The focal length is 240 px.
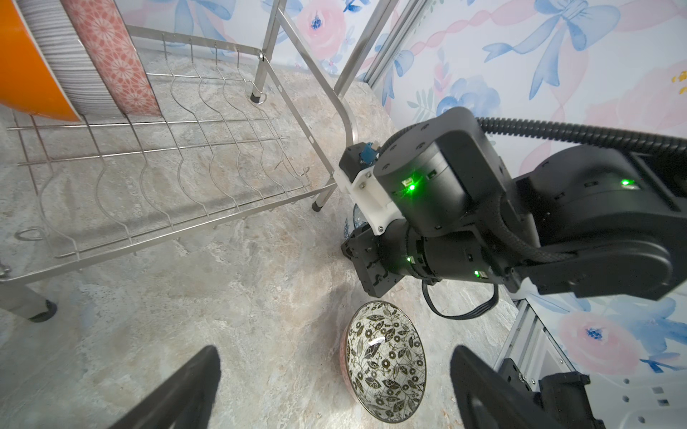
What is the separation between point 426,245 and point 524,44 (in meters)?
0.562

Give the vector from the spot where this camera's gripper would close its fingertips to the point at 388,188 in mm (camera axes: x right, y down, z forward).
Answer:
(35, -71, 74)

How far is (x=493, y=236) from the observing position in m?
0.164

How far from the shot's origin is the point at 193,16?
1.366 feet

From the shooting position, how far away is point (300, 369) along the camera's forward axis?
28.1cm

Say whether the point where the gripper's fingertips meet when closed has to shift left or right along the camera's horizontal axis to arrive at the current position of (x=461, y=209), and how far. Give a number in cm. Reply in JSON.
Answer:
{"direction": "right", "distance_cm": 8.3}

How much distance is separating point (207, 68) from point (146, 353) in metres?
0.423

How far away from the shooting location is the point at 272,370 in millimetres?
266

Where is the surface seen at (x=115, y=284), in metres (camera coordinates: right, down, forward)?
(-0.217, 0.059, 0.234)

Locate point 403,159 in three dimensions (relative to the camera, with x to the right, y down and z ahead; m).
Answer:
(0.042, -0.036, 0.156)

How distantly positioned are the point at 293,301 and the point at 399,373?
0.162 m

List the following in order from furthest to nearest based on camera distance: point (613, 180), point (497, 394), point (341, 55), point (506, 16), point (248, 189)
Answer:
point (341, 55) > point (506, 16) > point (248, 189) > point (613, 180) > point (497, 394)

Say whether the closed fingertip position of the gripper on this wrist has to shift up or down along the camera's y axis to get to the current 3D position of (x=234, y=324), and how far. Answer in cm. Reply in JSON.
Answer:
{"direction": "down", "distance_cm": 5.9}

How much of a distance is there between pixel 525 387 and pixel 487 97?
575mm

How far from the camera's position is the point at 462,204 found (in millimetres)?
160

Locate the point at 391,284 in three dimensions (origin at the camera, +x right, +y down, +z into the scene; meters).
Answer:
(0.058, 0.066, 0.261)

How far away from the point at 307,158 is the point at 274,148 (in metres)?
0.063

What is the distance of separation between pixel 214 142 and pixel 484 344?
58.1cm

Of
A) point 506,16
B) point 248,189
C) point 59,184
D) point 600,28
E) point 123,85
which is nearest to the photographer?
point 123,85

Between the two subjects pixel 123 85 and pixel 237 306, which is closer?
pixel 123 85

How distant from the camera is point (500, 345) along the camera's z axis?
0.481 m

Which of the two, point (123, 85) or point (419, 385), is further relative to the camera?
point (419, 385)

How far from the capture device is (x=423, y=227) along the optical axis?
17.7 centimetres

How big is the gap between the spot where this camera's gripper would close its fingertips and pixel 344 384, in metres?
0.247

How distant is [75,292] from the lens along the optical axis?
0.714ft

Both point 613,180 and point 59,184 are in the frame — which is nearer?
point 613,180

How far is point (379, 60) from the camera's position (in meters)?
0.720
